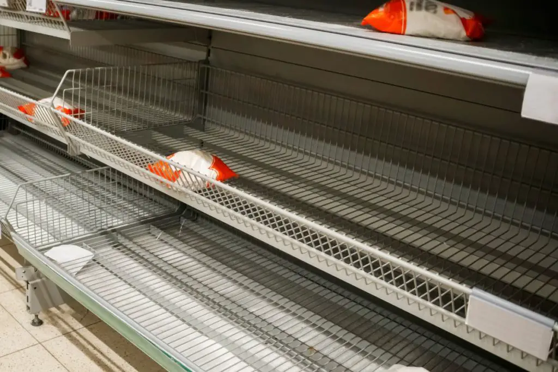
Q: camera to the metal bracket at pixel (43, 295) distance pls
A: approx. 239.1 cm
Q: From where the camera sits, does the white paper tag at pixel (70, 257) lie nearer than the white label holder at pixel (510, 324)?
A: no
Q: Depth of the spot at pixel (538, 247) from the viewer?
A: approx. 176.3 cm
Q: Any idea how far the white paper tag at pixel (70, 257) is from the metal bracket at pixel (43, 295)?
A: approx. 26.9 cm
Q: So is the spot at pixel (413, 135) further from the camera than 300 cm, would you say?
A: no
